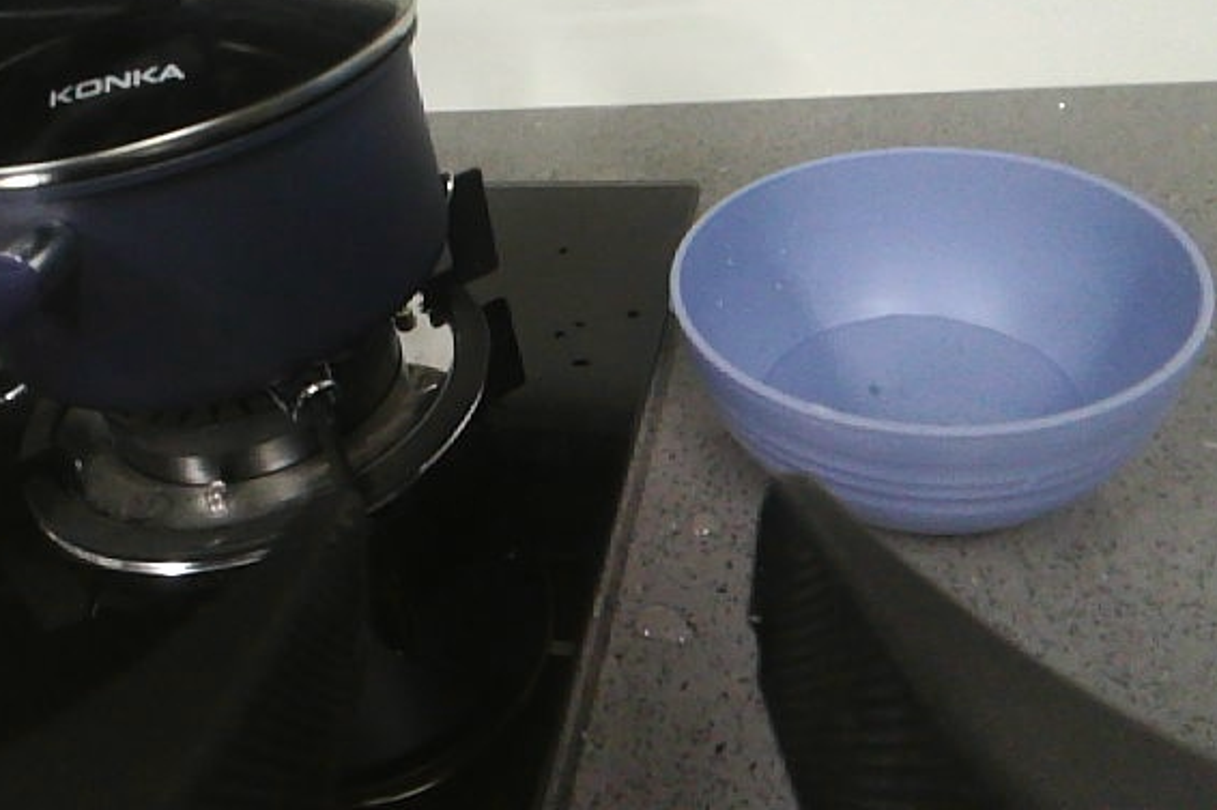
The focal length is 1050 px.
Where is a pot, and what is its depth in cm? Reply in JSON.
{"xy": [175, 203], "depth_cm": 27.9}
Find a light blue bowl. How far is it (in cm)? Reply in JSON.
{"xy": [942, 331], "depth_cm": 37.9}
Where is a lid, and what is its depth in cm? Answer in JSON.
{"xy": [168, 80], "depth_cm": 29.3}
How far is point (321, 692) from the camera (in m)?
0.094
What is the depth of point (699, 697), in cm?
28.7
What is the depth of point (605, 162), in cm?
55.3
